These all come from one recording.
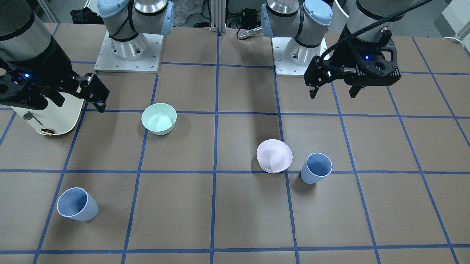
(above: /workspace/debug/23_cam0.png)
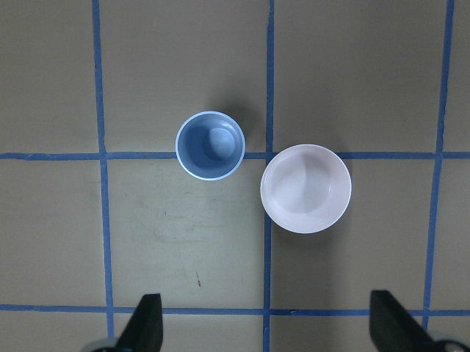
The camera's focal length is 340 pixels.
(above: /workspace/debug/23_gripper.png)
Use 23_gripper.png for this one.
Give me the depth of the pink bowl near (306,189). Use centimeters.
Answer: approximately 48.7 cm
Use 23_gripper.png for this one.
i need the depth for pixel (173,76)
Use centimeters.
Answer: approximately 47.5 cm
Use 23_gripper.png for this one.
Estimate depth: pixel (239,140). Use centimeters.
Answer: approximately 43.5 cm
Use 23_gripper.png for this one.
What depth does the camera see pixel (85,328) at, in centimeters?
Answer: approximately 52.4 cm
